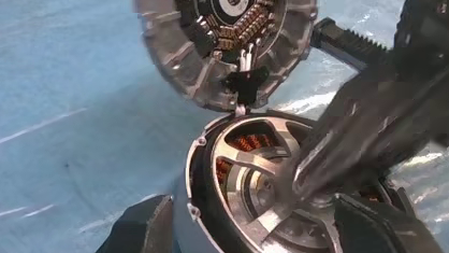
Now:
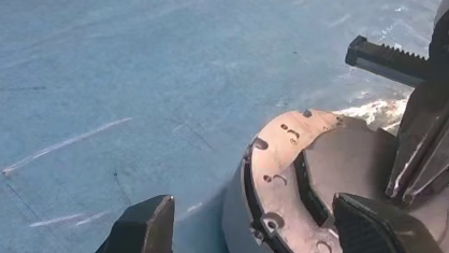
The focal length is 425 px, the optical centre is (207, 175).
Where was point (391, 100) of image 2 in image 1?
hidden
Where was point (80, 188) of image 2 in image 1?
[28, 181]
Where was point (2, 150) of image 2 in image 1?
out of view
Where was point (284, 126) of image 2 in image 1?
moved
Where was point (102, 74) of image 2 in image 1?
[58, 65]
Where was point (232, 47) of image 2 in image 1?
hidden
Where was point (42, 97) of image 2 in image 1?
out of view
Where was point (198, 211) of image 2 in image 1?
hidden
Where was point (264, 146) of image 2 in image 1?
moved
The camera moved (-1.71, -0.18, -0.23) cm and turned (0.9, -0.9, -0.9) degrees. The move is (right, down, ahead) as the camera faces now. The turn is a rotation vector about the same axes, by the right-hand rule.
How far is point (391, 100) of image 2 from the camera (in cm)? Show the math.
Same point in image 1: hidden, so can't triangulate
Estimated depth ≈ 29.2 cm
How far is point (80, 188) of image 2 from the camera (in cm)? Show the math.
Same point in image 1: (28, 181)
Lens distortion: small
Without the rotation = (28, 181) rotated by (-0.9, 0.9, 0.9) degrees = (36, 185)
Disparity in x = 36 - 80 = -44 px
Pixels from centre = 36 - 207 = -171 px
Depth = (focal length * move right - pixels from centre * move ahead) / disparity = (425 * (-1.71) - (-171) * (-0.23)) / (-44) = (-726.75 - 39.33) / (-44) = -766.08 / (-44) = 17.4 cm
